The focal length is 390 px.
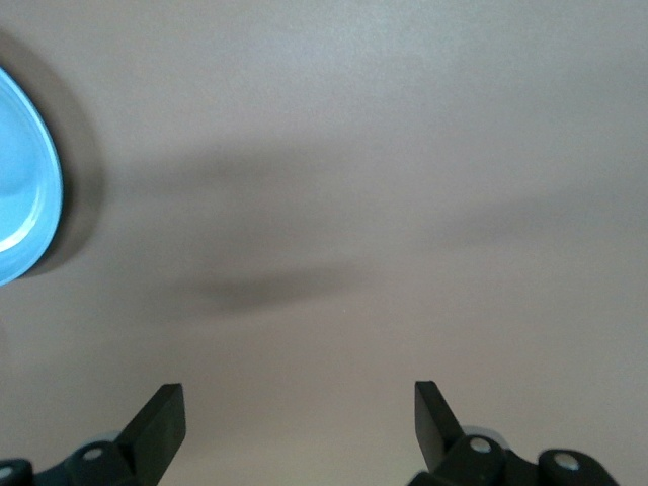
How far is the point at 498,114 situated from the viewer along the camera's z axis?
0.30m

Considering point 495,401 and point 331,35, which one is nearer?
point 331,35

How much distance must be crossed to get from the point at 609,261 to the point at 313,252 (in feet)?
0.88

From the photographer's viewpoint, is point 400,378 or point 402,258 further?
point 400,378

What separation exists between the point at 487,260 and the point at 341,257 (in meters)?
0.13

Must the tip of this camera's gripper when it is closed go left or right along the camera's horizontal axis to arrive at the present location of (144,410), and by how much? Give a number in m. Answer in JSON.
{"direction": "left", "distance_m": 0.048}

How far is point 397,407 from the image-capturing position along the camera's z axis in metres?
0.40

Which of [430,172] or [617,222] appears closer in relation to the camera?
[430,172]

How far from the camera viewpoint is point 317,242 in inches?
12.96

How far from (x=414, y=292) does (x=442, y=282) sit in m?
0.03

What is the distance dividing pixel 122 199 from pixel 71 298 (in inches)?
4.05

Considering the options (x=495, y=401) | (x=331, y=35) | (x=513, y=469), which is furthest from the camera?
(x=495, y=401)

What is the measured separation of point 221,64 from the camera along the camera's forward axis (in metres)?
0.28

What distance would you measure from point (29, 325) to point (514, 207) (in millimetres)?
431

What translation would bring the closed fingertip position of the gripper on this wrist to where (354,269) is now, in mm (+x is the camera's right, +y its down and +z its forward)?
(36, -38, 176)

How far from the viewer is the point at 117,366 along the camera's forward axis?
36.0 centimetres

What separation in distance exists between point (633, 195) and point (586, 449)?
0.955ft

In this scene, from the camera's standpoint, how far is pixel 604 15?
28.1 cm

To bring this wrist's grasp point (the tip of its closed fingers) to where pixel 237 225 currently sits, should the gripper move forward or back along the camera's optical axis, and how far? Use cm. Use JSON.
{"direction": "forward", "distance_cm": 15.6}

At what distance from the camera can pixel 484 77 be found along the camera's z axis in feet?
0.95

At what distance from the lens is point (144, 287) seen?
13.14 inches

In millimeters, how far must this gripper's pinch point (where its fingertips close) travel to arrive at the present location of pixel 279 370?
219

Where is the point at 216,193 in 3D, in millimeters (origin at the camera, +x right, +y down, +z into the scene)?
(-87, -40, 309)

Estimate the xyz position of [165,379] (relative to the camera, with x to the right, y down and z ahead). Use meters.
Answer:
(-0.152, 0.127, 0.368)

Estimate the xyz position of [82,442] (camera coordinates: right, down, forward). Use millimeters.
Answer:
(-244, 198, 388)

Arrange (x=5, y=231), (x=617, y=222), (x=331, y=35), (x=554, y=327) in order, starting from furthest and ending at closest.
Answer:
(x=554, y=327) → (x=617, y=222) → (x=5, y=231) → (x=331, y=35)

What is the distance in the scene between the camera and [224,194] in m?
0.31
